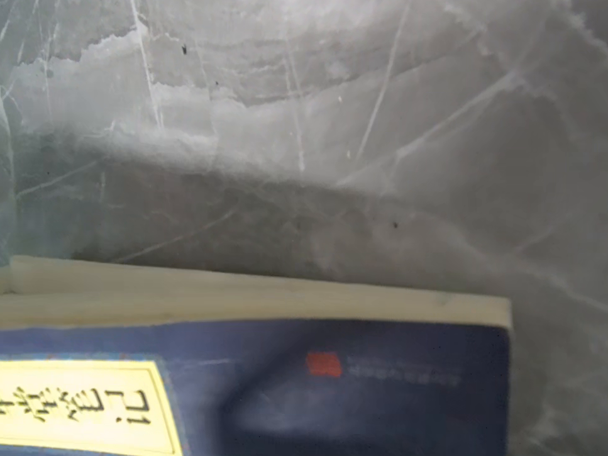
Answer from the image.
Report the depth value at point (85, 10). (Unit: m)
0.160 m
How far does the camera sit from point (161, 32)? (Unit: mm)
140 mm
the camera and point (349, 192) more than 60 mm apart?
yes
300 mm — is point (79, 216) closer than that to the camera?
yes
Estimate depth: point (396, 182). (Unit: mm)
102 mm
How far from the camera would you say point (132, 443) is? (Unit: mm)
106 mm
